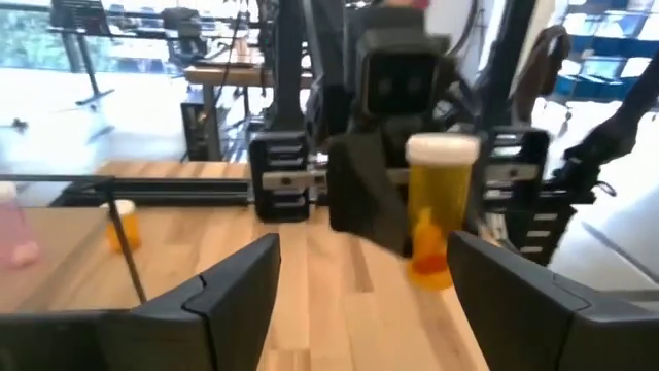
<question>Which side of the bottle at (x=19, y=246), right or left in the camera view, faces away from the white cap at (x=434, y=148)?</question>
<answer>left</answer>
<question>Which vertical edge of the picture, right or left, is nearest to the bottle at (x=19, y=246)?</question>
<answer>left</answer>
<question>Suppose a depth sensor read the bottle at (x=19, y=246) as exactly as far away as the white cap at (x=434, y=148), and the reading for the white cap at (x=434, y=148) was accurate. Was the reading for the bottle at (x=19, y=246) too high or too low?</question>
<answer>too low</answer>
<question>Treating the picture as a map oriented with north at the top, which is further south: the white cap at (x=434, y=148) or the bottle at (x=19, y=246)?</question>
<answer>the bottle</answer>
